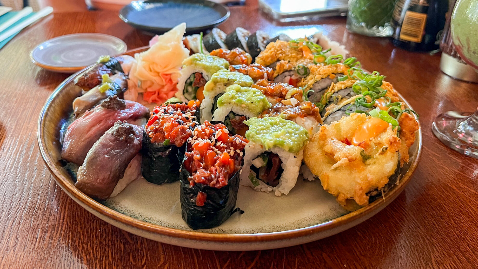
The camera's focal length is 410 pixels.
I'd like the distance from the camera to the sushi platter. Give it in mm. Return JSON. -> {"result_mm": 280}
So how far away from us is the seared meat nigiri at 97,126 in this picture? Give it in mm. Return JSON. -> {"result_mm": 327}
Determine the length of the maki roll with nori at 210,176. Give it in mm. Return JSON. -> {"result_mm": 68}
The blue ceramic plate at 174,14 from the seared meat nigiri at 97,126, distance? Give it in mm. Return JSON. -> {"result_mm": 339}
Give me a length estimate for the sushi platter. Give it in mm. Return JSON. -> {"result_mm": 280}
Tell me how far into the scene the smartphone sits, measured from the camera. Give it in mm. Return JSON. -> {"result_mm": 669}
how wide would u say the maki roll with nori at 210,176 is
Give it in mm. Return JSON. -> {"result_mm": 38}
